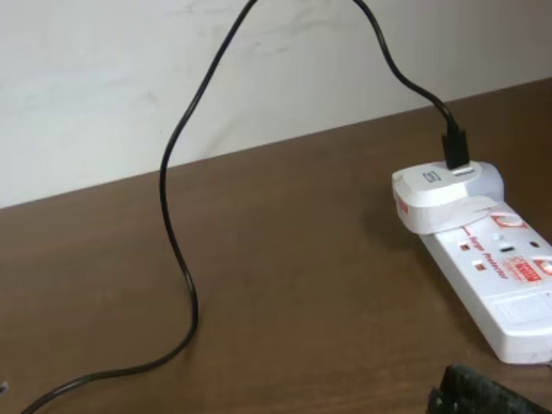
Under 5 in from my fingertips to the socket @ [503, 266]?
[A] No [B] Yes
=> [A]
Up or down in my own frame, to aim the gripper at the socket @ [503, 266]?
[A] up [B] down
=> [B]
